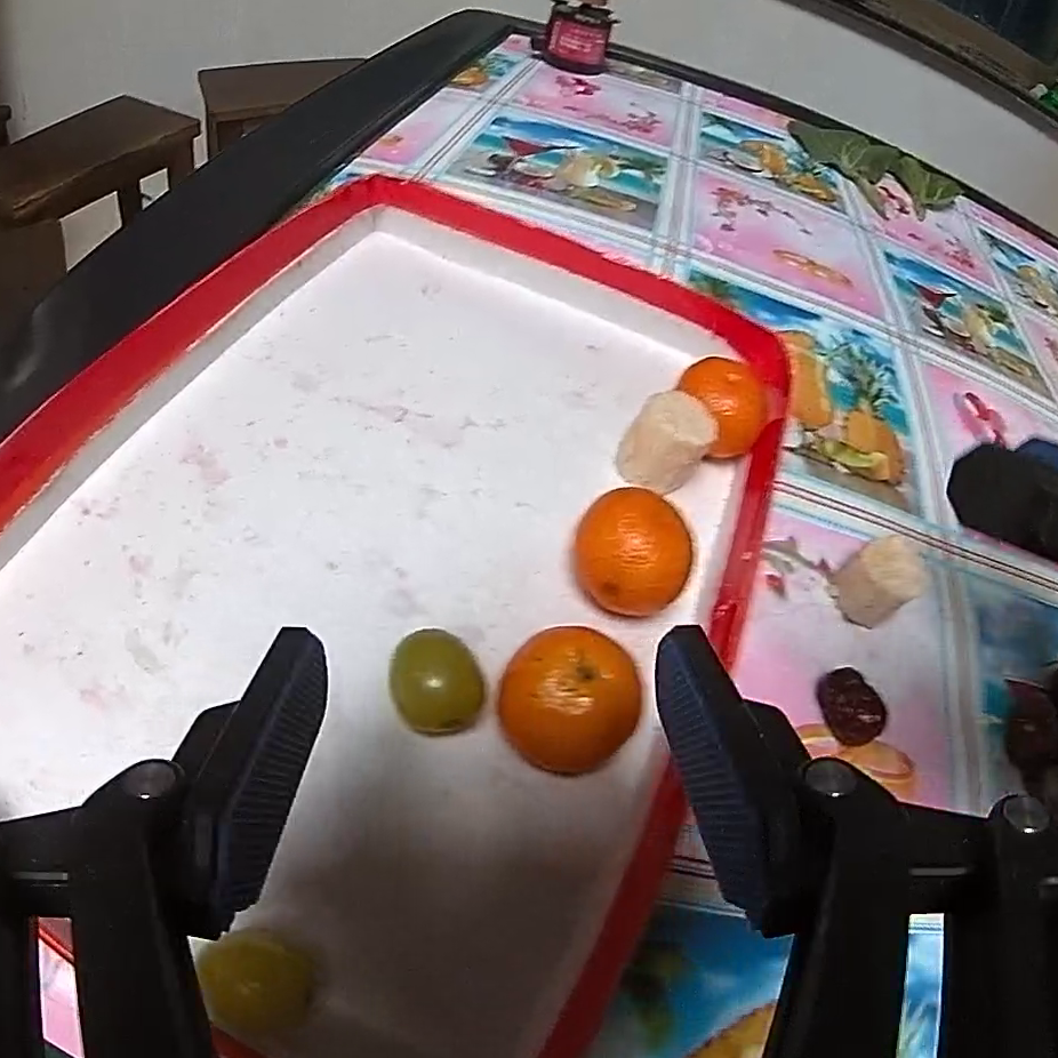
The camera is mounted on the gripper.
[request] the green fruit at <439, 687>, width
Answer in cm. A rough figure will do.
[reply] I'd estimate 2 cm.
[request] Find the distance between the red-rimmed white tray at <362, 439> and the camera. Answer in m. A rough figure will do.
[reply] Close to 0.23 m.
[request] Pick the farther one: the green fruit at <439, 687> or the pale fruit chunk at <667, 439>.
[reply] The pale fruit chunk is the farther one.
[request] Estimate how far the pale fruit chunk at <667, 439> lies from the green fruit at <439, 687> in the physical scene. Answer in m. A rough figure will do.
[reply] About 0.11 m.
